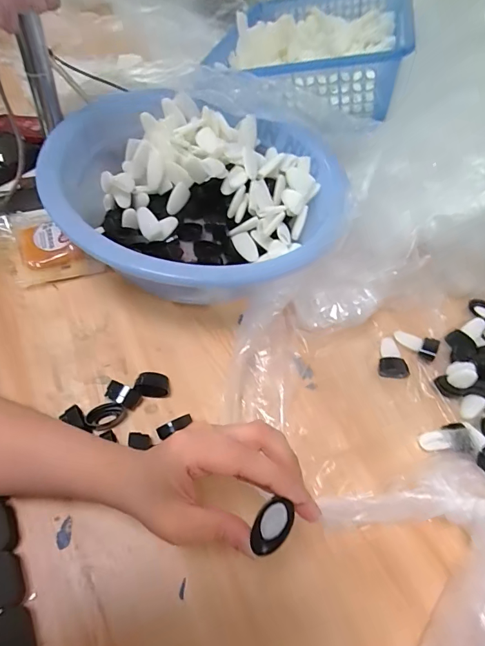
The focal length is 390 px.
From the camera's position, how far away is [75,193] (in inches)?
21.61

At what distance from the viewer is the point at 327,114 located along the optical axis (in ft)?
1.858

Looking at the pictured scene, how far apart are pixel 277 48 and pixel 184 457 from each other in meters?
0.787

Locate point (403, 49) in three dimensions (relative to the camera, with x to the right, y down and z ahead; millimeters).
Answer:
(195, -331, 471)

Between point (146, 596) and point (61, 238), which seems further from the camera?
point (61, 238)

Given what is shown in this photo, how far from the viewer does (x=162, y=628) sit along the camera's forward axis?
0.959ft

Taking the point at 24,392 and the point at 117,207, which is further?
the point at 117,207

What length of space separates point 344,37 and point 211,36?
351 mm

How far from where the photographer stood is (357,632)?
0.976 feet

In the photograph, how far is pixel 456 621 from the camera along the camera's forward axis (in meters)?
0.294

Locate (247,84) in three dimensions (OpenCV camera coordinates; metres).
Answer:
(0.006, -0.321, 0.523)

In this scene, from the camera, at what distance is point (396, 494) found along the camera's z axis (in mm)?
339

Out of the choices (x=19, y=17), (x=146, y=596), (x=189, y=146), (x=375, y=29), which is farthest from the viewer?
(x=375, y=29)

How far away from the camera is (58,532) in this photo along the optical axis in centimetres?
31.8

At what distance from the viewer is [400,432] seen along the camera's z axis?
40.7 cm

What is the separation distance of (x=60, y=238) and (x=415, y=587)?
484mm

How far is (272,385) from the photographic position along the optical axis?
405 millimetres

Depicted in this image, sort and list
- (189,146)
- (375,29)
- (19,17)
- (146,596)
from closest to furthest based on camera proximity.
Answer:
(146,596) < (19,17) < (189,146) < (375,29)

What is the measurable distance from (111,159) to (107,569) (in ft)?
1.589

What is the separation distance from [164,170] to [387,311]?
13.67 inches

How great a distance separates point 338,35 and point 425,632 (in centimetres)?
82.1

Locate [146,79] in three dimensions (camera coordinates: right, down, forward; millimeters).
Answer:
(-131, -332, 531)
